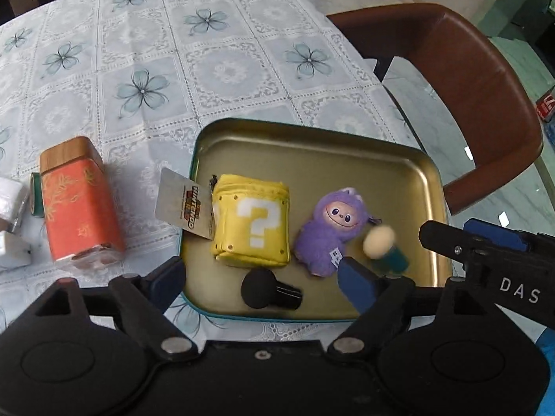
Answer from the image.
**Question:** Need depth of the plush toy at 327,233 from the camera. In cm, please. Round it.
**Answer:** Roughly 29 cm.

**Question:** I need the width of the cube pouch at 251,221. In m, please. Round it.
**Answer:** That'd be about 0.06 m.

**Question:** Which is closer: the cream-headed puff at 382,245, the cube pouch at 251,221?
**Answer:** Looks like the cube pouch.

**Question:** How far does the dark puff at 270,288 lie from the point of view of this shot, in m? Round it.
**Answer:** It's roughly 0.25 m from the lens.

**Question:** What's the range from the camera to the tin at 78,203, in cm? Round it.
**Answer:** It's roughly 22 cm from the lens.

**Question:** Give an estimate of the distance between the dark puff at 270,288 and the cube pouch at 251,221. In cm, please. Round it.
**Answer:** That's roughly 7 cm.

